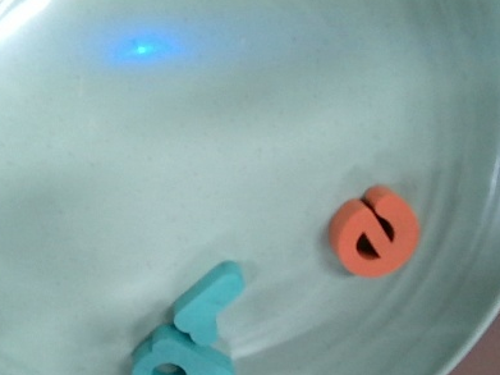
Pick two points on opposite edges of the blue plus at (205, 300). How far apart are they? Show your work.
Physical size ≈ 2.7 cm
Endpoints: (188, 334), (227, 261)
Apparent size = √((227 − 188)² + (334 − 261)²) = 83 px
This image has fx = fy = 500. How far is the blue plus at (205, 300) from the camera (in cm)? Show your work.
Distance from the camera = focal length × physical size / apparent size = 500 × 2.7 / 83 = 16.3 cm
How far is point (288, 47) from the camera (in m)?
0.127
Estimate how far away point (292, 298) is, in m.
0.163
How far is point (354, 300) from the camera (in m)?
0.163
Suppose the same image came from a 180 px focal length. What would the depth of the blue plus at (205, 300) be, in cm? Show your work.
Distance from the camera = focal length × physical size / apparent size = 180 × 2.7 / 83 = 5.9 cm
